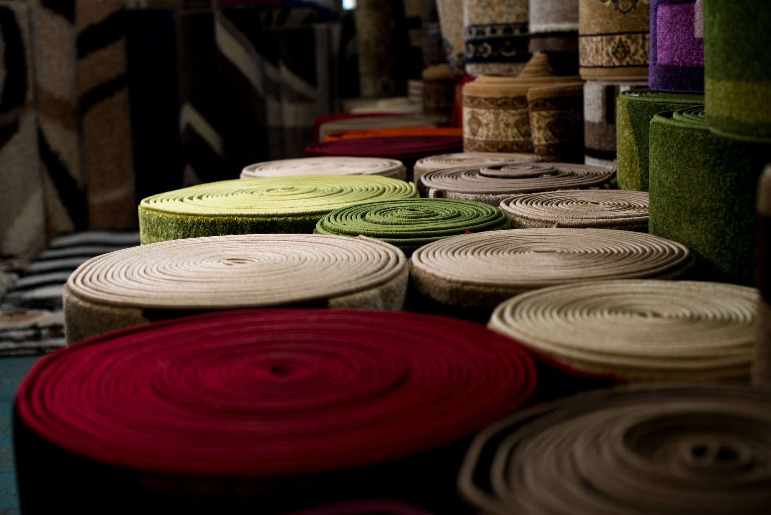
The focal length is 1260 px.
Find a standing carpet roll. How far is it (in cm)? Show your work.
Position in the image: (259, 205)
Edges: (141, 219), (414, 184)
Apparent size = sqrt((414 - 141)^2 + (219 - 184)^2) = 275 px
Real size: about 44.0 cm
Distance = focal length * real size / apparent size = 1260 * 44.0 / 275 = 201.6 cm
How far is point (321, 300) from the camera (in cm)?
145.8
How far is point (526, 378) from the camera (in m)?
1.240
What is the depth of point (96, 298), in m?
1.472
